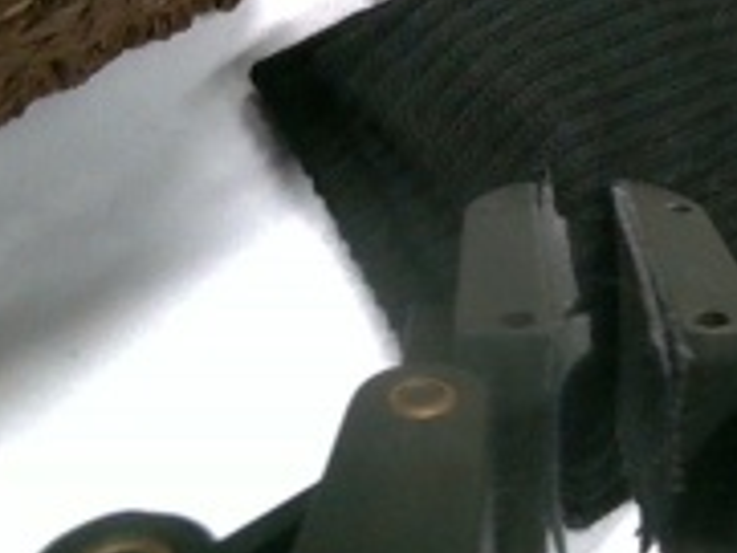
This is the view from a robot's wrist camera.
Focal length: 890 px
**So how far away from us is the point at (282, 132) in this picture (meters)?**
0.119 m.

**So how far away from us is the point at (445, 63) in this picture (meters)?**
0.101 m.

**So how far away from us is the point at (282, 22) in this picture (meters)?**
0.131 m.

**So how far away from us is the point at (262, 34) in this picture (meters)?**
0.130 m.

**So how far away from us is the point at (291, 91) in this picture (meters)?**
0.116 m.

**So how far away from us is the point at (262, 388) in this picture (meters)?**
0.118 m.

